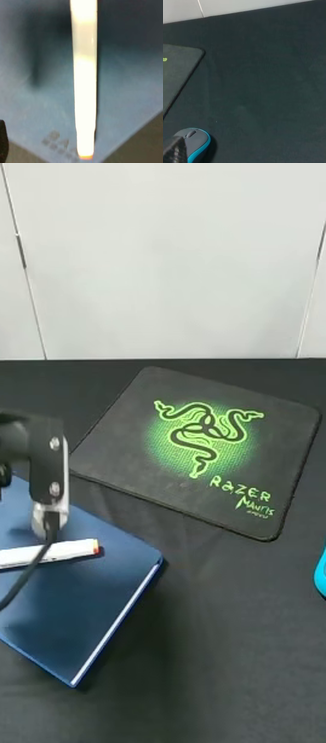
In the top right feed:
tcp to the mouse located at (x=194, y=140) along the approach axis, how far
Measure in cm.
Close to 22.1 centimeters.
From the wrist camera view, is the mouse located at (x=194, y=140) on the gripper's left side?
yes
